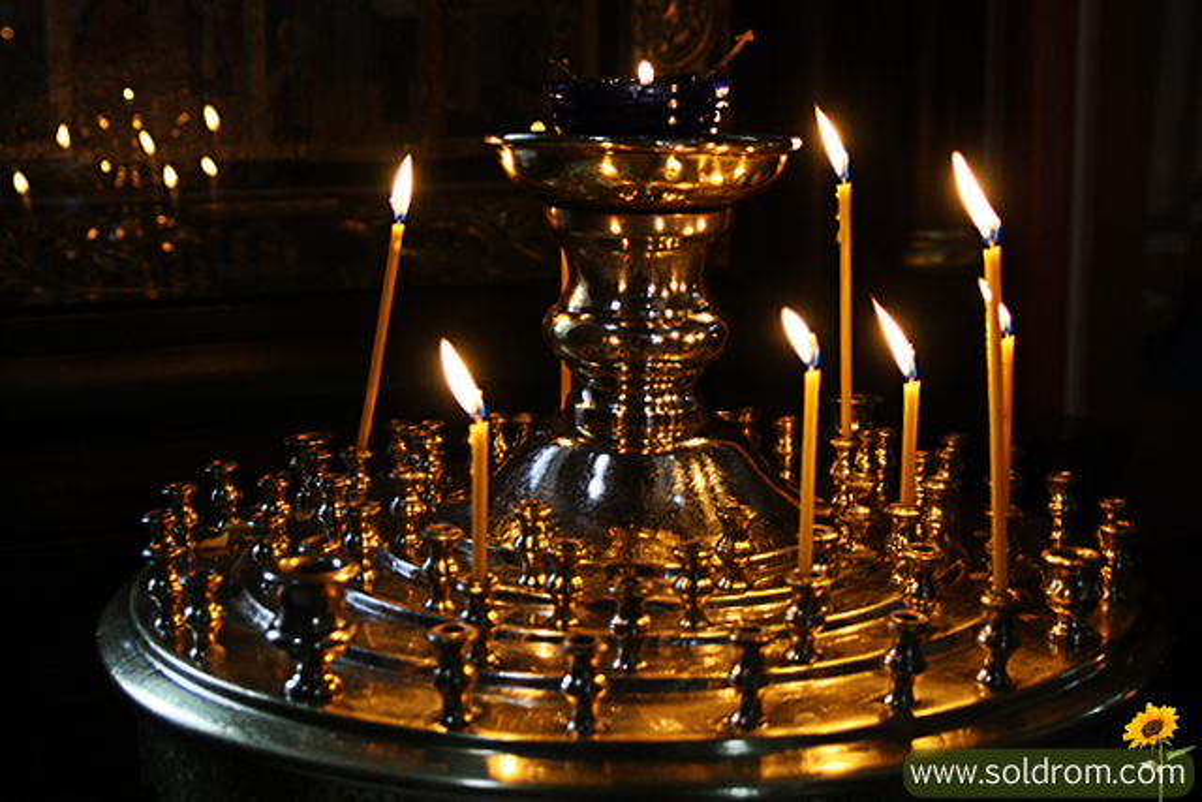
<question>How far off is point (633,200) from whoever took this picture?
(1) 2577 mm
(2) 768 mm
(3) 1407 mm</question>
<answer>2</answer>
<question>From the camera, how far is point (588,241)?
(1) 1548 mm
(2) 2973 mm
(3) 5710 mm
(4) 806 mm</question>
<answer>4</answer>
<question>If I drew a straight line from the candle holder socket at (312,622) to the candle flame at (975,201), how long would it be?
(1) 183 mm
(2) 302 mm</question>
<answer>2</answer>
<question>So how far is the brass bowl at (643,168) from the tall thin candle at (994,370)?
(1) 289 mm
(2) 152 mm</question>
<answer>2</answer>
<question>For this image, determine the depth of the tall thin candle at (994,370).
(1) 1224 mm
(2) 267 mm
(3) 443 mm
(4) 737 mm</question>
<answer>4</answer>
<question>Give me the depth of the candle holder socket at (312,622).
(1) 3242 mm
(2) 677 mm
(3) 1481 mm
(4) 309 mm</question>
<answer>2</answer>
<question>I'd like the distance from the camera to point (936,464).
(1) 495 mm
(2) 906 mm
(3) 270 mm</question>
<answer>2</answer>
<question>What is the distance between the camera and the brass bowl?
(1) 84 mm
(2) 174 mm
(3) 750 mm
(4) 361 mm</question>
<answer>3</answer>
